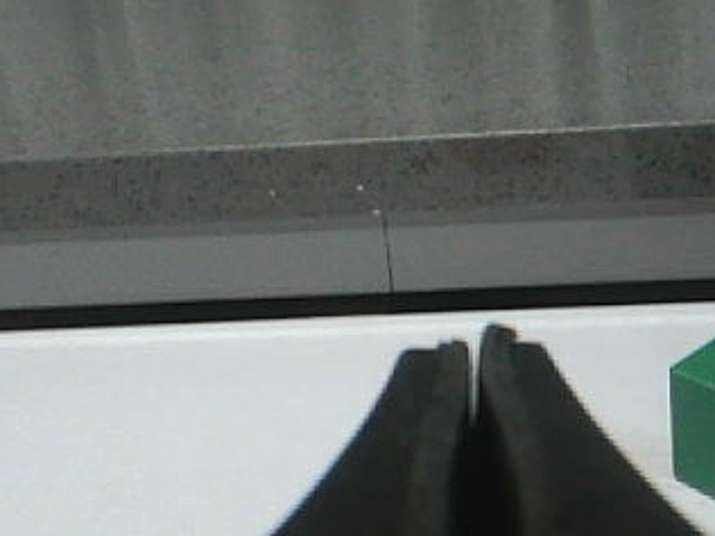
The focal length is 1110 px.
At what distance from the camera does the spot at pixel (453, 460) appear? ~9.8cm
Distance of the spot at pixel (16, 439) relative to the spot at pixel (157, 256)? ~11.7cm
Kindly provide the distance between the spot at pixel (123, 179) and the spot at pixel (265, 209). ~7.3cm
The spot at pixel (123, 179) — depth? ~57.5cm
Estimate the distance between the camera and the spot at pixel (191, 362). ~57.6cm
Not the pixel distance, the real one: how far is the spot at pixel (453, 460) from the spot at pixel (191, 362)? ~48.7cm
